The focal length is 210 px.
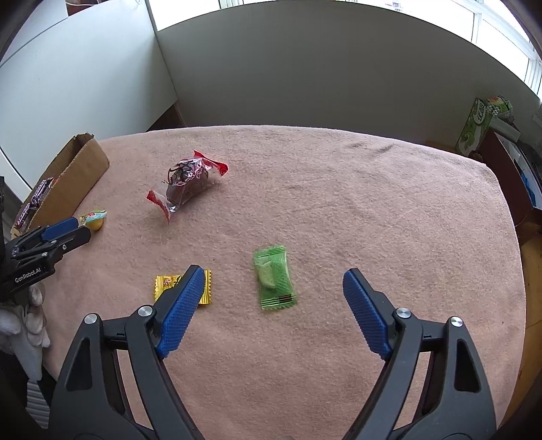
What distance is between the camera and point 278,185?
194 millimetres

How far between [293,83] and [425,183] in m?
0.558

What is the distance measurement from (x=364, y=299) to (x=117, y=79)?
734mm

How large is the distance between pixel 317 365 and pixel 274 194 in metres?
0.145

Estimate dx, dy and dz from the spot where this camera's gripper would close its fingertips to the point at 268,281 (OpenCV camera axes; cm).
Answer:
(-0.4, 1.1, 1.1)

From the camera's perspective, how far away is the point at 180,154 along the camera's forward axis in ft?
0.797

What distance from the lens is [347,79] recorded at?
0.511 m

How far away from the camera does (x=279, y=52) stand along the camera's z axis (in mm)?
489

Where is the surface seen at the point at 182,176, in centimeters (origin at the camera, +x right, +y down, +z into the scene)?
(-8.3, -3.4, 17.7)

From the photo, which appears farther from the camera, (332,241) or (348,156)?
(348,156)

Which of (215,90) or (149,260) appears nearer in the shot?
(149,260)

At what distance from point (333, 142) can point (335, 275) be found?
15.1cm

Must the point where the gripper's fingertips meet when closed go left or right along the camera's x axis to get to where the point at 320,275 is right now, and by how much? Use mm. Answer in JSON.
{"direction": "right", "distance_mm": 34}

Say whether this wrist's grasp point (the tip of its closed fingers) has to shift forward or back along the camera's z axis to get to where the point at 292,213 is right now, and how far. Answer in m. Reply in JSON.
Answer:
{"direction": "forward", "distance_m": 0.046}

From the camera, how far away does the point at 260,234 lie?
0.168m

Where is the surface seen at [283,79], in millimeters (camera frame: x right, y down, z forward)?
(36, -428, 564)

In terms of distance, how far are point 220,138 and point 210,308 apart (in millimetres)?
201

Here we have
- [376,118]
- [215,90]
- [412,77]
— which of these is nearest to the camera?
[412,77]

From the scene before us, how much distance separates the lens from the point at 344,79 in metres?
0.515

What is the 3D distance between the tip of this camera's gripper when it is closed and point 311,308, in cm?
3.9

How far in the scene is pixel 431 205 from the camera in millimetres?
160

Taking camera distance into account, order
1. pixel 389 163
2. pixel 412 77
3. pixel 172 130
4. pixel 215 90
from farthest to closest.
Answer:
pixel 215 90, pixel 412 77, pixel 172 130, pixel 389 163

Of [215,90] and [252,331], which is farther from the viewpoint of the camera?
[215,90]

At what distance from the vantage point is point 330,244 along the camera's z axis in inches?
6.13

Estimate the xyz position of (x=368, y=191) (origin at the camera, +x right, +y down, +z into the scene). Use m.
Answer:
(0.089, -0.020, 0.178)

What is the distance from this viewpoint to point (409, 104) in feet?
1.654

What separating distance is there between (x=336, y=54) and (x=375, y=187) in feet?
1.721
